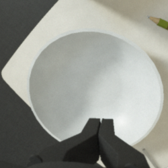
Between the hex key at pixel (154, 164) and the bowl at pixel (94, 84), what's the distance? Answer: Best guess: 0.153m.
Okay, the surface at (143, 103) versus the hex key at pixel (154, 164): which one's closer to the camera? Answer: Going with the surface at (143, 103).
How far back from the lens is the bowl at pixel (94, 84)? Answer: I'd say 0.230m.
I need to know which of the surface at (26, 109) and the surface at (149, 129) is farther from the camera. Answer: Probably the surface at (26, 109).
